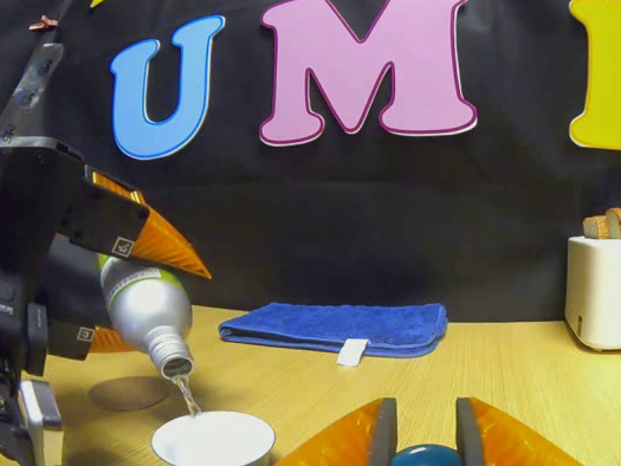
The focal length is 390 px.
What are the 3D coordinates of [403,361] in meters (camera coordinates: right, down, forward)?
(0.121, 0.203, 0.485)

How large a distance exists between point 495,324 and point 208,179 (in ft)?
2.162

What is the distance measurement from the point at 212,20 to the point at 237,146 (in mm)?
338

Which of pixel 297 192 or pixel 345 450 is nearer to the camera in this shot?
pixel 345 450

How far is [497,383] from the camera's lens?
36.2cm

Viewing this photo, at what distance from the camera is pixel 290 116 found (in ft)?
2.221

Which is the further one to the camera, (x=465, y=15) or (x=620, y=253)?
(x=465, y=15)

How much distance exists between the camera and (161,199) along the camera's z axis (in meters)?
0.828

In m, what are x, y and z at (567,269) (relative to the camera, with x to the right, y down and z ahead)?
(0.444, 0.073, 0.548)

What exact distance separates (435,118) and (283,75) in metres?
0.305

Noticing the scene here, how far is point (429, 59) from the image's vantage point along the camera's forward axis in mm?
550

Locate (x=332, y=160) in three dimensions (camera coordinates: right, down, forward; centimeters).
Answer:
(3.6, -14.7, 66.8)

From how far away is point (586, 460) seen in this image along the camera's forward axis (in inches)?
6.88

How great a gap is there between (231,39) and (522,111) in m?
0.600

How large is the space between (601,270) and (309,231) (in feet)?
1.666

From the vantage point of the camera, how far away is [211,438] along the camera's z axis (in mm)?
227

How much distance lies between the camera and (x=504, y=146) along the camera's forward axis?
54.0 cm

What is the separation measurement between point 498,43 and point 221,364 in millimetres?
710

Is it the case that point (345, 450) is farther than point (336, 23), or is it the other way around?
point (336, 23)

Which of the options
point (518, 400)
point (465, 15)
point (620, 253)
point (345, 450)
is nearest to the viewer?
point (345, 450)

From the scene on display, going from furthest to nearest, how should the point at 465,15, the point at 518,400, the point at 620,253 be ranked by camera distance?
the point at 465,15, the point at 620,253, the point at 518,400

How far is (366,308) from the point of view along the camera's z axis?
0.712m

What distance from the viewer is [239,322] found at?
0.674 metres
